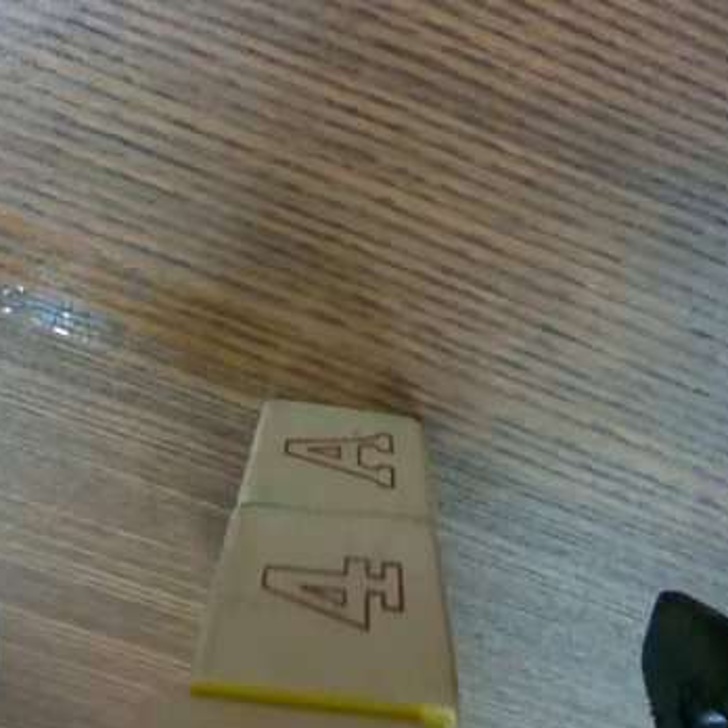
Q: fingertips—the top block at [335, 457] distance in millimetres?
A: About 27 mm straight-line.
